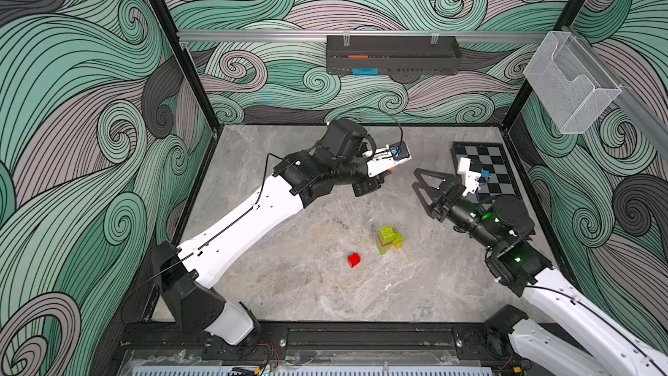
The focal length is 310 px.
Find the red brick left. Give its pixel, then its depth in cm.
(354, 260), 86.5 cm
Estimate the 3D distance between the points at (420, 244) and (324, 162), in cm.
53.3
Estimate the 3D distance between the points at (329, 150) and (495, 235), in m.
0.33
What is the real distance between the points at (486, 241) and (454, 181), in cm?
12.6
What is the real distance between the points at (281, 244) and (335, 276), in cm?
18.6
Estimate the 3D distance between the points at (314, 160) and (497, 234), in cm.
35.2
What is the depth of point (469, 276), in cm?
85.7
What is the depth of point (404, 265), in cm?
87.6
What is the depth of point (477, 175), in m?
0.65
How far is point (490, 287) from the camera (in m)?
0.84
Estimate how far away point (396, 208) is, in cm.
99.6
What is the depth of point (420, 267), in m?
0.87
